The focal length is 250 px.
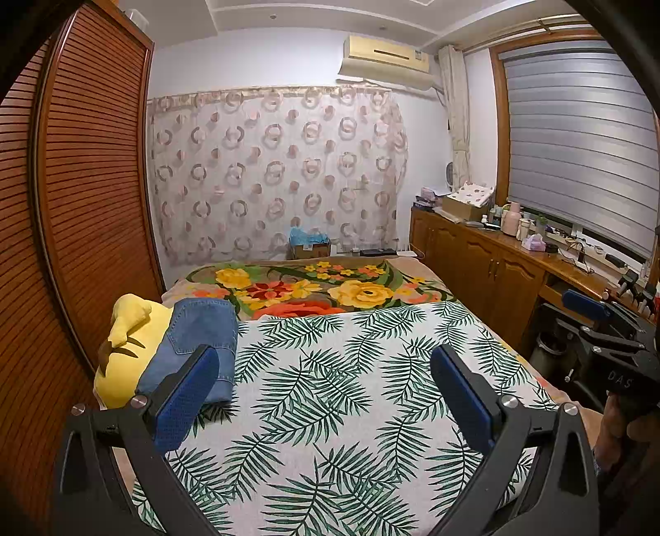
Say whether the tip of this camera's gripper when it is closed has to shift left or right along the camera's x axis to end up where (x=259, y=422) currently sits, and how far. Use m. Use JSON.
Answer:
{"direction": "left", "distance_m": 0.090}

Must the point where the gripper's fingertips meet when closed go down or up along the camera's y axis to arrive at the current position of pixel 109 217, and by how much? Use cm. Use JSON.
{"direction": "up", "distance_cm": 26.1}

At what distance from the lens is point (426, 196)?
6.779 feet

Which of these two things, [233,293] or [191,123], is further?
[191,123]

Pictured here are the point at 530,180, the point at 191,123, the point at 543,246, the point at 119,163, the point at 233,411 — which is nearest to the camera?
the point at 233,411

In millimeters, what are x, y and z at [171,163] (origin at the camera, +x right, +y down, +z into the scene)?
(-1235, -925, 1659)

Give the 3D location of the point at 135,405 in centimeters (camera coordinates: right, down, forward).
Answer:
(-6.5, 4.4, 6.2)

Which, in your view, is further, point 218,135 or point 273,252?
point 273,252

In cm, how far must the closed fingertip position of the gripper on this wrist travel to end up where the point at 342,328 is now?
39.5

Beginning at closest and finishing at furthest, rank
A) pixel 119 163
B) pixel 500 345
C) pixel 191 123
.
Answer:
pixel 500 345
pixel 119 163
pixel 191 123

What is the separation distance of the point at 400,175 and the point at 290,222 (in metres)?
1.068

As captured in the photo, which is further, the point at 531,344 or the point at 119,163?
the point at 531,344

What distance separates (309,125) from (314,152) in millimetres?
242

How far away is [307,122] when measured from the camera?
178.5cm

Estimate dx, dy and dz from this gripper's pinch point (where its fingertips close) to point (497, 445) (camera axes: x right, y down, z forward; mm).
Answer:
(48, 11, -84)

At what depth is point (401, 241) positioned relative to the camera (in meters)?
2.343

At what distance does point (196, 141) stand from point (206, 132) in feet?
0.342

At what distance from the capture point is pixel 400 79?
1637 mm

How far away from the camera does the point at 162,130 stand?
1.510 meters

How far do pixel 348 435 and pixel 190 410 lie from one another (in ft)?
0.916

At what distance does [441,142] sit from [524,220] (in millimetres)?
1180

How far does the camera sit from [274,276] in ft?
4.409

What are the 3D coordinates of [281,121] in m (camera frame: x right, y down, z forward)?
(-0.338, -1.238, 1.742)

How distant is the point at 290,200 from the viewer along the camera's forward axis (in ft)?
6.665

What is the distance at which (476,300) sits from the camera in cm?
155.9

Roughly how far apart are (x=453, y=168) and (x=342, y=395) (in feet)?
7.327

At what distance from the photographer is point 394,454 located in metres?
0.262
